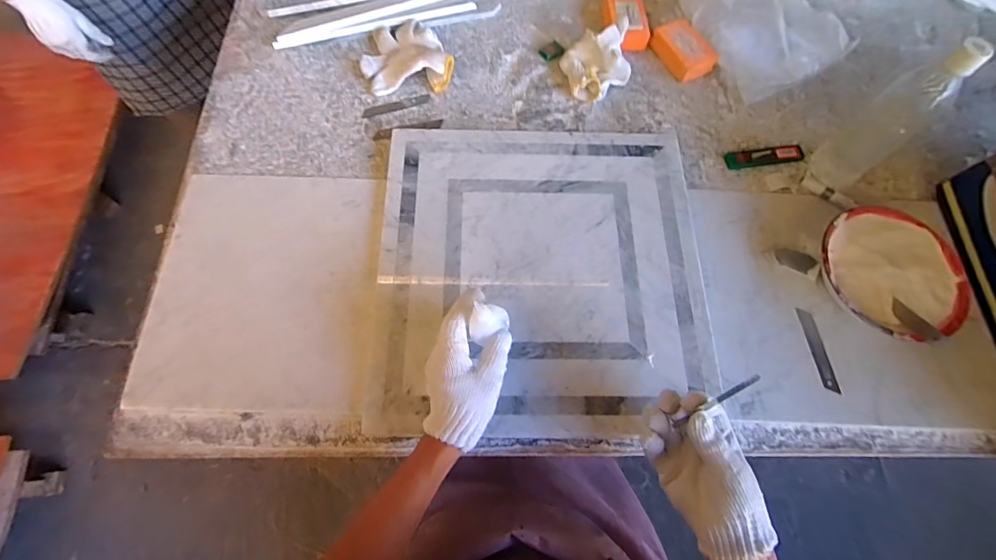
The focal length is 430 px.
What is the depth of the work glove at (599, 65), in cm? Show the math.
Endpoints: (627, 17), (575, 98)
True size ≈ 14.1 cm
Size in the image = √((627 - 575)² + (98 - 17)²) = 96 px
Depth = focal length · true size / size in the image = 430 · 14.1 / 96 = 63.2 cm
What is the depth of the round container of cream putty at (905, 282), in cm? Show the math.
Endpoints: (821, 274), (964, 274)
True size ≈ 17.0 cm
Size in the image = 964 - 821 = 143 px
Depth = focal length · true size / size in the image = 430 · 17.0 / 143 = 51.1 cm
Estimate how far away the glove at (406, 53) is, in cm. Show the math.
Endpoints: (358, 62), (454, 62)
True size ≈ 14.1 cm
Size in the image = 454 - 358 = 96 px
Depth = focal length · true size / size in the image = 430 · 14.1 / 96 = 63.2 cm
